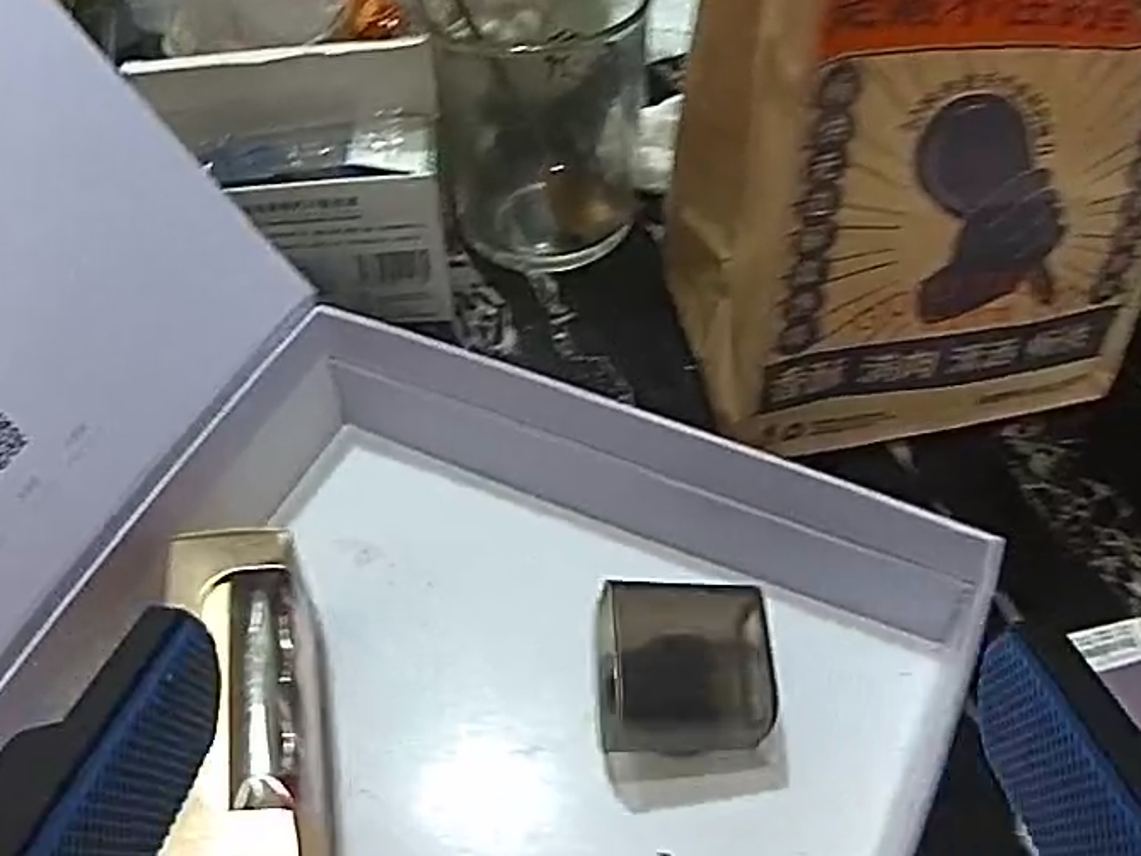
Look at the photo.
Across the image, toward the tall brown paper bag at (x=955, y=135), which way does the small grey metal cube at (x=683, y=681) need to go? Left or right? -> Right
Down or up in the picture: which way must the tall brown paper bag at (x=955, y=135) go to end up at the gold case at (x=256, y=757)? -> Down
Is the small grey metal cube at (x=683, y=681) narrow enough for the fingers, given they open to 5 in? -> Yes
